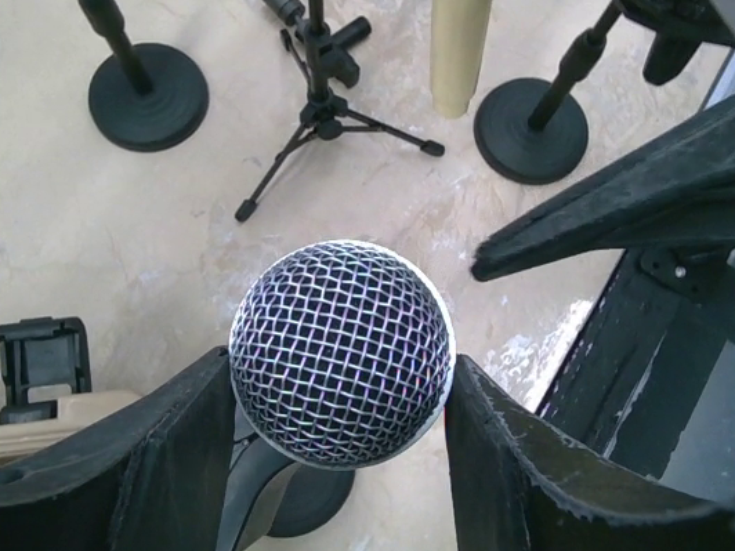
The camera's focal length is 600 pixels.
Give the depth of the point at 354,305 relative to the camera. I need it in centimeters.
12.5
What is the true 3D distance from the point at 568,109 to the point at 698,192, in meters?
0.514
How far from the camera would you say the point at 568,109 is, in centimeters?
56.6
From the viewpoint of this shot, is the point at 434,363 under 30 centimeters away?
Yes
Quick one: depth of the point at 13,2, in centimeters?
58.3
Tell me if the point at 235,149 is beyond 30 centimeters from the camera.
Yes
